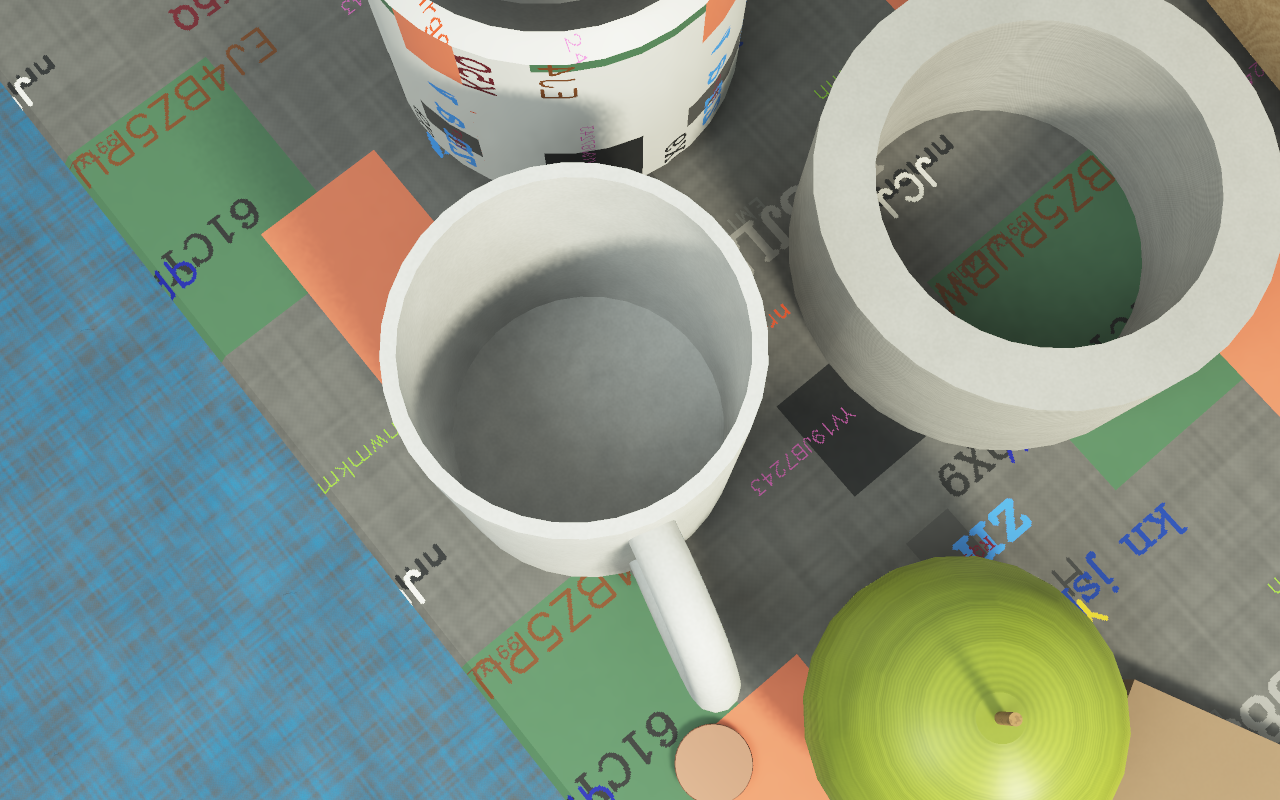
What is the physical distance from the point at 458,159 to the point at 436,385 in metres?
0.070

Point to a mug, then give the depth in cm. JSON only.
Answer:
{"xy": [584, 382], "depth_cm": 32.8}

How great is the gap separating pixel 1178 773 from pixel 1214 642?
1.33 inches

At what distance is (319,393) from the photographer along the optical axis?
332 millimetres

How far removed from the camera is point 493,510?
0.793 feet

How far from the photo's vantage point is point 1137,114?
319 mm

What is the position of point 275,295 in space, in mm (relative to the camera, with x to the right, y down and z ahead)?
(-91, -26, 337)

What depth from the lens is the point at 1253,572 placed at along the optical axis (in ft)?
1.061

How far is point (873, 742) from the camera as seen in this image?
262 mm

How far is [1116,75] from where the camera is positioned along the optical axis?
31.3cm

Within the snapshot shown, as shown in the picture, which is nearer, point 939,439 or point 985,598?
point 985,598

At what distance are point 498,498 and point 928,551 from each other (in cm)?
10.4

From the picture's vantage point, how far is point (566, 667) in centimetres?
31.8

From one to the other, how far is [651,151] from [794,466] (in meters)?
0.084

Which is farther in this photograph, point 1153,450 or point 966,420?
point 1153,450

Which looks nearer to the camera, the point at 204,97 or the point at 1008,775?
the point at 1008,775

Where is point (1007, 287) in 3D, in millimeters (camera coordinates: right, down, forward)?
(93, -28, 338)

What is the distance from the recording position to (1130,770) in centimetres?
30.6
